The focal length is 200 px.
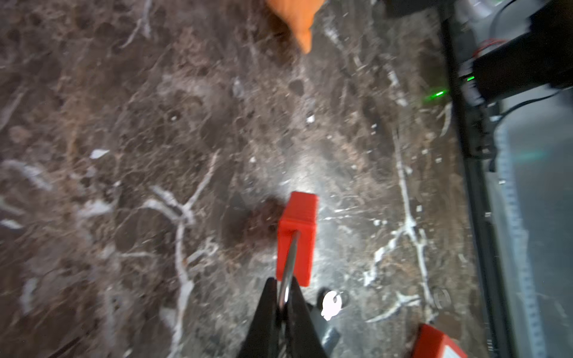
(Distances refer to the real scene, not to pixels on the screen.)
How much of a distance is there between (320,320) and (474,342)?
0.728ft

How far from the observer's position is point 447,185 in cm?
25.2

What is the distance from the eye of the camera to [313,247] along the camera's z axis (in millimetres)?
112

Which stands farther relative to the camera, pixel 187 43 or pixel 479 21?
pixel 479 21

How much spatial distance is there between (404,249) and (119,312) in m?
0.240

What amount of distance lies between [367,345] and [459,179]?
8.92 inches

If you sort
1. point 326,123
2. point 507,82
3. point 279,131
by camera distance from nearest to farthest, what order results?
point 279,131, point 326,123, point 507,82

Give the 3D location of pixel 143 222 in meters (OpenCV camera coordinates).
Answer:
(-0.086, 0.029, 0.127)

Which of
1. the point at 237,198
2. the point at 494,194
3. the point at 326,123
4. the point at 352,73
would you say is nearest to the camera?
the point at 237,198

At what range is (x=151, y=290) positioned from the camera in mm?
123

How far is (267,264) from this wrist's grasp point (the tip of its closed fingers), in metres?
0.060

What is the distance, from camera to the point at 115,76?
13.2 cm

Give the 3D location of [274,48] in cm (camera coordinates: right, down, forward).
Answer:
(-0.5, -10.5, 18.3)

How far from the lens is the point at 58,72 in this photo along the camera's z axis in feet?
0.397

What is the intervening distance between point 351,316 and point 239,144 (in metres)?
0.166

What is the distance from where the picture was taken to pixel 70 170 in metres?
0.117

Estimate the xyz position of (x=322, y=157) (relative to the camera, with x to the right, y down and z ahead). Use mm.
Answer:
(39, -13, 186)

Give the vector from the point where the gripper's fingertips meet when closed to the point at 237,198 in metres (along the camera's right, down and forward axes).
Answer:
(-0.031, -0.033, 0.057)

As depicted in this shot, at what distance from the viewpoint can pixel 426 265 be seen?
0.715 ft

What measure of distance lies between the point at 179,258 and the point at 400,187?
22.0cm

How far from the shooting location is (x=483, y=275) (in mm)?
254

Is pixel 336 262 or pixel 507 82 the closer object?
pixel 336 262

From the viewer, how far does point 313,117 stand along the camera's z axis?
0.619ft

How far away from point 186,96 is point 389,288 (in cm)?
23.9

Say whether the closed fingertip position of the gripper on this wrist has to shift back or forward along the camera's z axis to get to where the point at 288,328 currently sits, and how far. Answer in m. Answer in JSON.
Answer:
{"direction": "back", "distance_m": 0.028}

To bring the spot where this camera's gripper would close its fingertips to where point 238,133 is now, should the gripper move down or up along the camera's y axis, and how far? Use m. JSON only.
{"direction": "up", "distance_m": 0.080}

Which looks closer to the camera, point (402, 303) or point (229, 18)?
point (229, 18)
